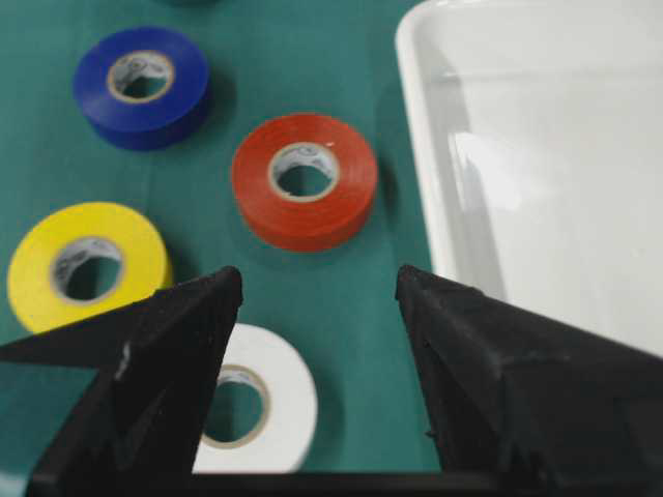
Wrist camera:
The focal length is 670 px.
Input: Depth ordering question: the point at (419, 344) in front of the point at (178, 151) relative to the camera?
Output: yes
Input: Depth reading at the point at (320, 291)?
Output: 33.3 cm
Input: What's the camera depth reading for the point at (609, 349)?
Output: 9.5 cm
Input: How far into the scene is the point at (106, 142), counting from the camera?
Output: 37.2 cm
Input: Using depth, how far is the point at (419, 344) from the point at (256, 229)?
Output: 21.2 cm
